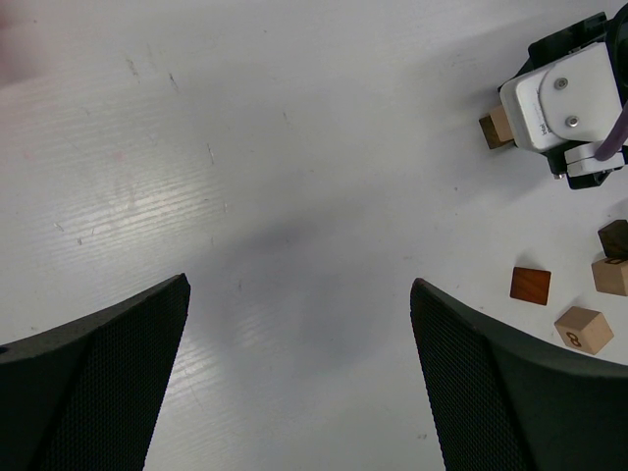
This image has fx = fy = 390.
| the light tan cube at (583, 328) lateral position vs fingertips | 25.4cm to the right |
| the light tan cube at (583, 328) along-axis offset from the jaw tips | 8.0cm |
